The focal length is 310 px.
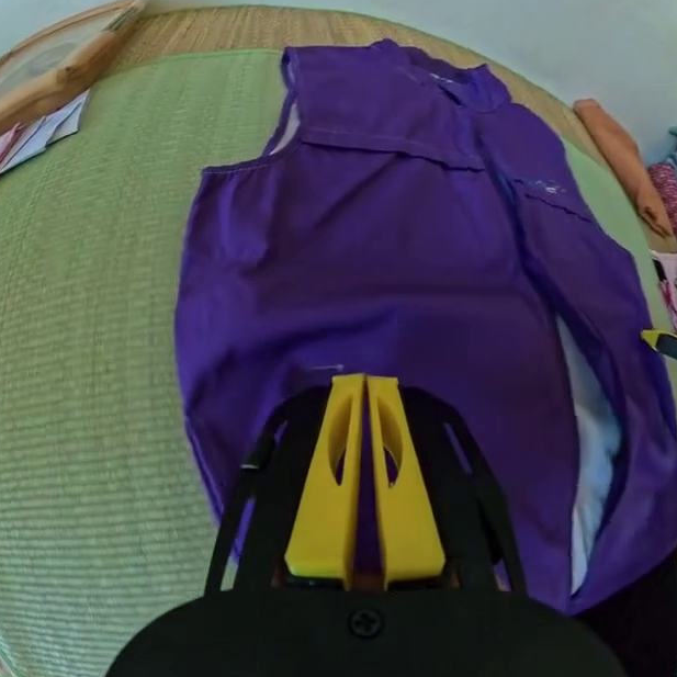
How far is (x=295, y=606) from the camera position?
43 millimetres

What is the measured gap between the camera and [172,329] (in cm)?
23.8

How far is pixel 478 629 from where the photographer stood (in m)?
0.03

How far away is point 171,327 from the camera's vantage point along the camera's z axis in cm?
23.8

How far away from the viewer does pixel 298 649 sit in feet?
0.11

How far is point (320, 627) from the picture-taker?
39mm
